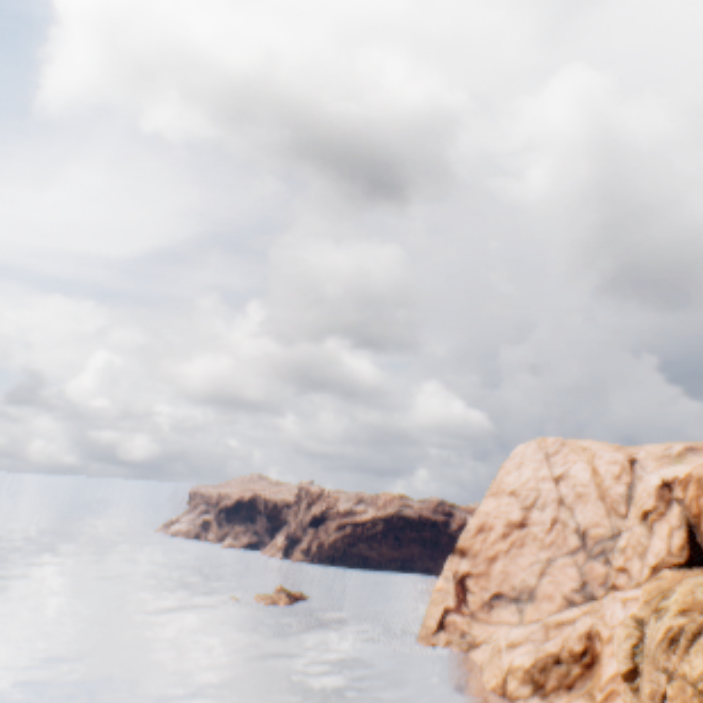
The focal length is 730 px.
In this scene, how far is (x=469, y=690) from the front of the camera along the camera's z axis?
86790 millimetres

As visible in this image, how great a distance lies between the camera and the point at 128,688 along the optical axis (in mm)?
79586

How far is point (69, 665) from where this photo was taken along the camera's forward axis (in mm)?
85550

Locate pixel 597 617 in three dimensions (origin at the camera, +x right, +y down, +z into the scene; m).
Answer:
(26.10, 26.62, 84.67)

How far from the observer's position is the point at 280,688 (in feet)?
272

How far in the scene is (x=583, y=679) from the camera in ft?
266

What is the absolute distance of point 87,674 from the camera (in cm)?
8284

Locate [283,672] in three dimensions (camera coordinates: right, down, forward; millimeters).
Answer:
(-7499, 33351, 88577)

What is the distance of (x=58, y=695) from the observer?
250 ft

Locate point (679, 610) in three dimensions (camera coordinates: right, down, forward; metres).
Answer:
(27.20, 20.25, 66.06)

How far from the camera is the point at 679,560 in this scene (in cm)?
8466

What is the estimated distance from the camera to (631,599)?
8387 centimetres
